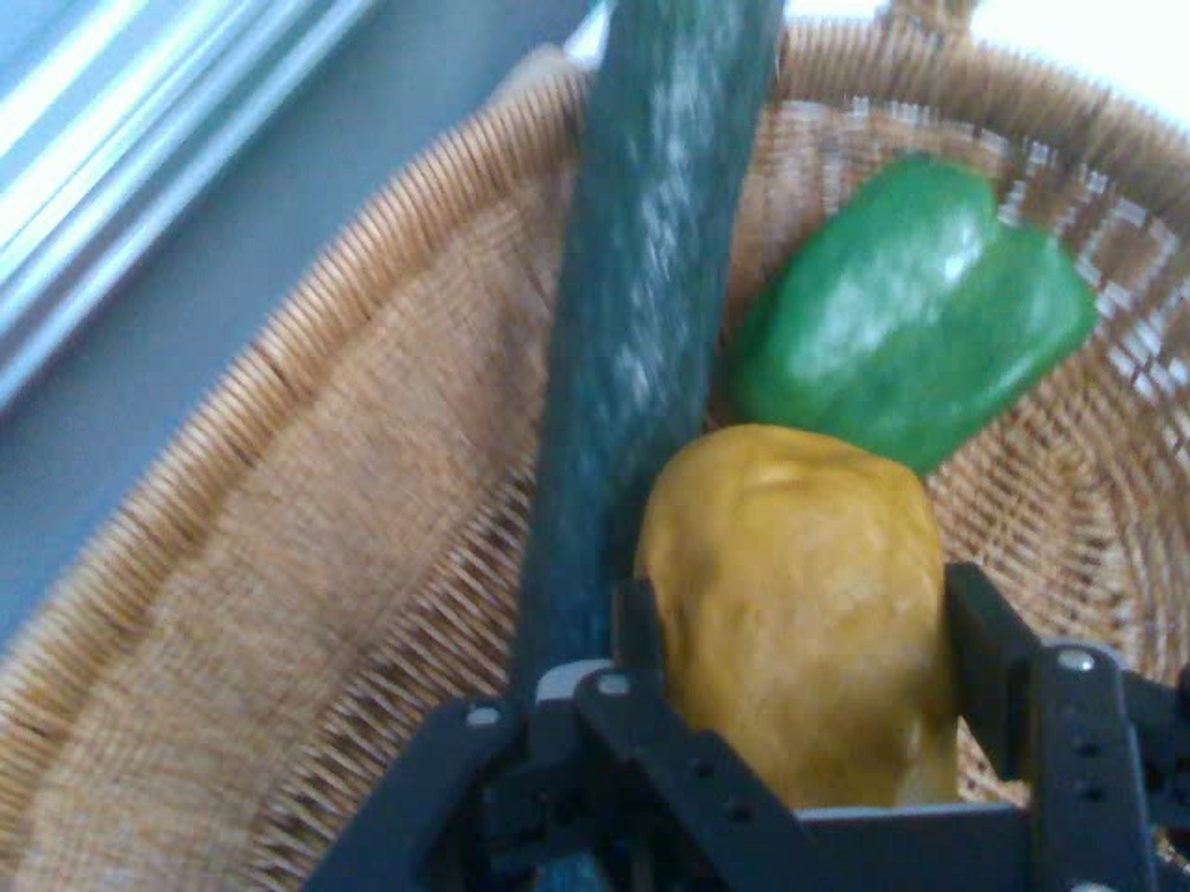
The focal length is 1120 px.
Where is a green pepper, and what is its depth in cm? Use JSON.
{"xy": [919, 314], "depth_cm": 25.6}
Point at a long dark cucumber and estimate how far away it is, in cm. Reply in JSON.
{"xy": [679, 91], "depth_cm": 23.4}
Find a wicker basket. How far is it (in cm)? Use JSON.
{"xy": [300, 584], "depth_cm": 28.9}
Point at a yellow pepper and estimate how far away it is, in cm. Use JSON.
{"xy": [791, 552], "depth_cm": 16.4}
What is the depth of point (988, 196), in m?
0.259
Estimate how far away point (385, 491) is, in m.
0.297
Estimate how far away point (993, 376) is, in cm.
25.6
